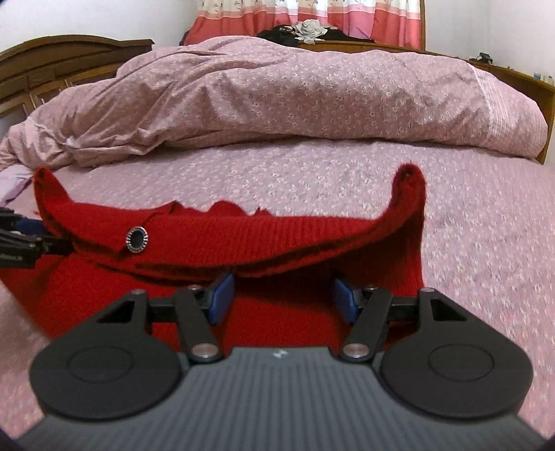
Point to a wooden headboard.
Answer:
(69, 62)

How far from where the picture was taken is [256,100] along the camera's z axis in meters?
0.468

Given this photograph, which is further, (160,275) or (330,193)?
(330,193)

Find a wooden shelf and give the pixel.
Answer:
(520, 76)

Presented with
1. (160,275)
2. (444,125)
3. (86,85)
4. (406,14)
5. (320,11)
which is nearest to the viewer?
(160,275)

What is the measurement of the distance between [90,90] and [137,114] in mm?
259

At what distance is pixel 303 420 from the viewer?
0.036 metres

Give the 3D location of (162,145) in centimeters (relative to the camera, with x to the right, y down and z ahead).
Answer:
(-30.0, -17.2, 58.9)

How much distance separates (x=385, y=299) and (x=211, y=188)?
345mm

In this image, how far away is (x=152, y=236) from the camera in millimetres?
168

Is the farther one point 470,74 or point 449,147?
point 470,74

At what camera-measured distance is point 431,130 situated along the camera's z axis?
453 millimetres

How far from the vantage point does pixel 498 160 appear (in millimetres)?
423

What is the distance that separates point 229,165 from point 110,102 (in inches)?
14.95

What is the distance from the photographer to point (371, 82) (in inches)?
17.40

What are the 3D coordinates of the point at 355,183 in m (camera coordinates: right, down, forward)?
(0.109, -0.044, 0.367)

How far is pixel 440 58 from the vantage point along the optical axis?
1.817 feet

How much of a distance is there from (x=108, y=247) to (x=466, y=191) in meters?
0.459

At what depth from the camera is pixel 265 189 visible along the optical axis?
0.375 meters
